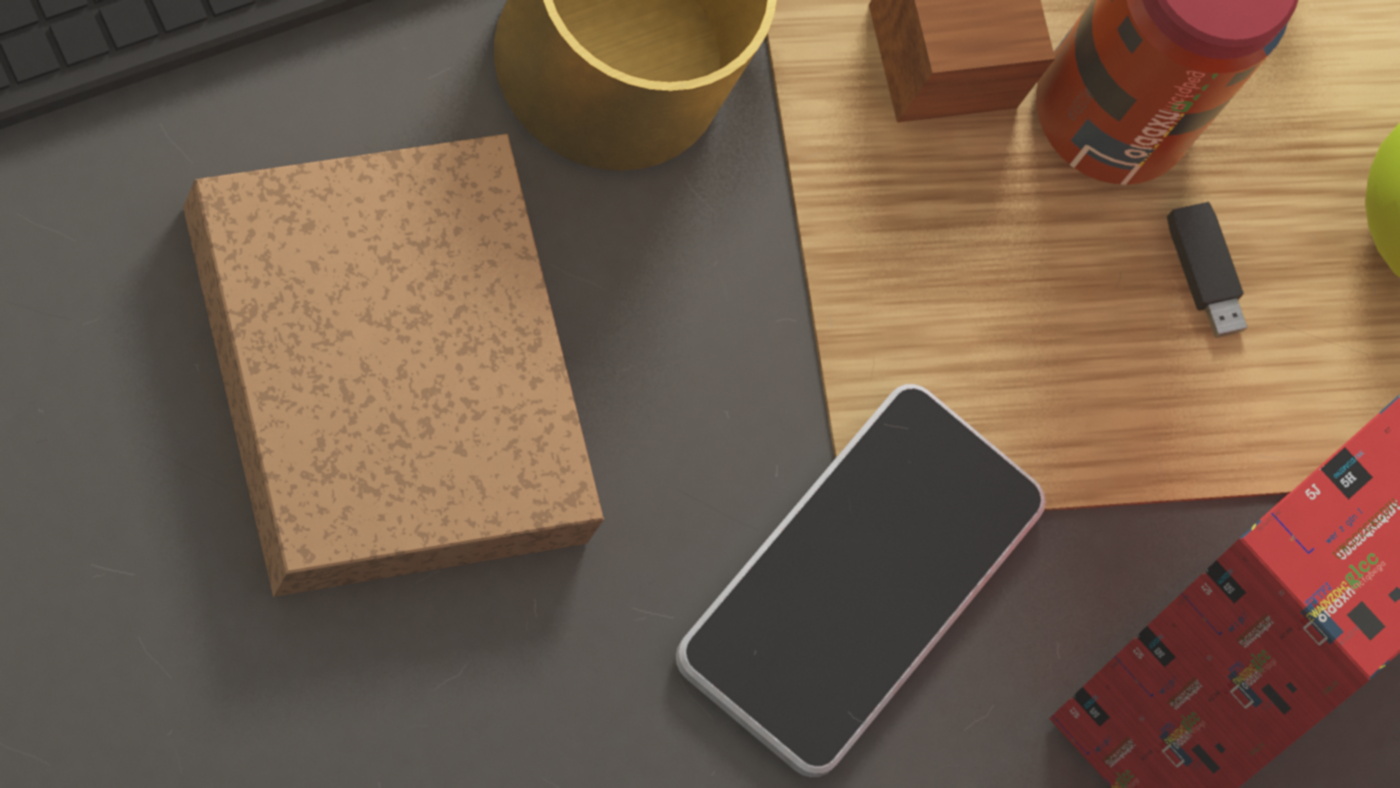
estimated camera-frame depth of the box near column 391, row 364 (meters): 1.9
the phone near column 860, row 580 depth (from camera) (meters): 2.0
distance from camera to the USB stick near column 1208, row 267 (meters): 2.0
